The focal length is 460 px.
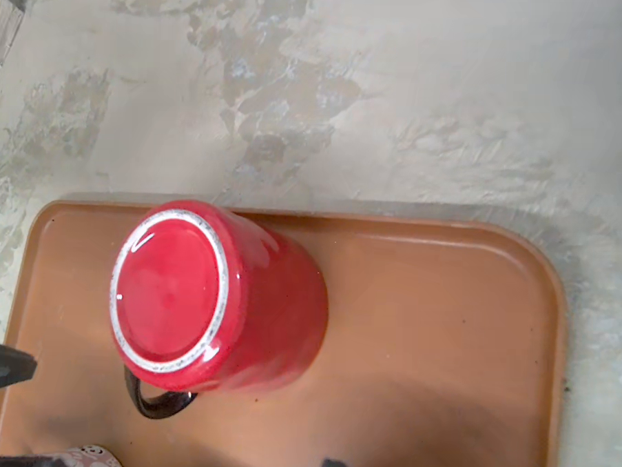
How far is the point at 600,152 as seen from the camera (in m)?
0.236

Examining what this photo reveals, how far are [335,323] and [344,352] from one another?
15 mm

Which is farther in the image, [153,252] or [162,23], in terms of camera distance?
[162,23]

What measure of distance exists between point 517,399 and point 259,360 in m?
0.108

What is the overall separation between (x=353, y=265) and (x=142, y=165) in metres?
0.184

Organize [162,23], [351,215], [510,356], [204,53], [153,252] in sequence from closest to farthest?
[153,252] < [510,356] < [351,215] < [204,53] < [162,23]

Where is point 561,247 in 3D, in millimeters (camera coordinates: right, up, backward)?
(102, -5, -234)

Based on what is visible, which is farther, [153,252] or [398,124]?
[398,124]

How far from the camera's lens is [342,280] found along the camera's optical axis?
262 mm

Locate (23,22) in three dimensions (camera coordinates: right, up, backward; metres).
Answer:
(-0.330, 0.231, -0.471)

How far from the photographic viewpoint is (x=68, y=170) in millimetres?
382

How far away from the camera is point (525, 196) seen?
24.3 centimetres

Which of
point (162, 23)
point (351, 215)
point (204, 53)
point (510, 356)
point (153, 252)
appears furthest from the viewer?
point (162, 23)

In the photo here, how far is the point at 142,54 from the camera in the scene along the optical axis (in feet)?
1.216

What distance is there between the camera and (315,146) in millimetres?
289

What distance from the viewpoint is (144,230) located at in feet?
0.685

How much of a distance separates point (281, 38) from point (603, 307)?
22.2cm

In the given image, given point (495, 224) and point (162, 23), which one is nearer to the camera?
point (495, 224)

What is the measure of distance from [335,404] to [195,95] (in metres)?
0.220

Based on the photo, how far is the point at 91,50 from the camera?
403mm

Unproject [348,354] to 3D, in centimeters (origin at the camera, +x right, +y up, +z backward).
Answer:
(1.6, -5.8, -25.3)

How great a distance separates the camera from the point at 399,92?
0.907 ft

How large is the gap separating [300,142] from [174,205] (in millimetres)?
111
